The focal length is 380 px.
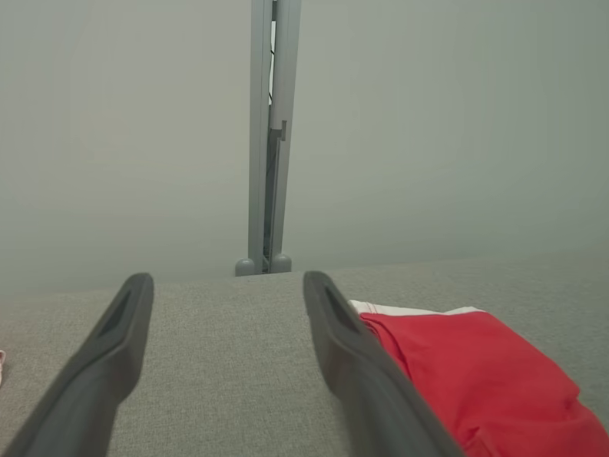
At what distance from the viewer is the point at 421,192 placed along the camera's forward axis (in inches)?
31.90

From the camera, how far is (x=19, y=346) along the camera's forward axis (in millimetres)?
302

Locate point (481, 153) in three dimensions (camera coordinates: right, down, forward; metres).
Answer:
(0.339, -0.143, 0.808)

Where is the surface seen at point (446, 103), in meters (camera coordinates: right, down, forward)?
(0.250, -0.223, 0.743)

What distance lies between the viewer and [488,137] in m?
0.796

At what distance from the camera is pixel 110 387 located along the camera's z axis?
2.67 inches

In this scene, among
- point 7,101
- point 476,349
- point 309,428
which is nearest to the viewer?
point 309,428

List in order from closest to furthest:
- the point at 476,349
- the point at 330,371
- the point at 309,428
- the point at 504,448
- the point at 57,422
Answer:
the point at 57,422 < the point at 330,371 < the point at 504,448 < the point at 309,428 < the point at 476,349

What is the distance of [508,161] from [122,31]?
74.8 centimetres

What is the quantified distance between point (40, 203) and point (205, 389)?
1.731ft

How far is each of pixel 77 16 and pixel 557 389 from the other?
27.10 inches

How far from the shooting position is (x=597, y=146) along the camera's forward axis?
2.851 ft

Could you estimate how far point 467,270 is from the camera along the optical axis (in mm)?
524

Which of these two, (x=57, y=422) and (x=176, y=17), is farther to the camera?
(x=176, y=17)

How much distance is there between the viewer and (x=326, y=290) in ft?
0.325

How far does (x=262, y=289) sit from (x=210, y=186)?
0.999 feet

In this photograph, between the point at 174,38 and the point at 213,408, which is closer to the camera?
the point at 213,408

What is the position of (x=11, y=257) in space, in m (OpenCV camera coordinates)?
(-0.544, 0.051, 0.614)

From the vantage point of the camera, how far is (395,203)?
805 mm

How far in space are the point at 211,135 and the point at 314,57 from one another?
0.687ft

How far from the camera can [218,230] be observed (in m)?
0.715

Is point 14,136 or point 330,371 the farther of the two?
point 14,136

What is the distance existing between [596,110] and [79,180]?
98.4cm
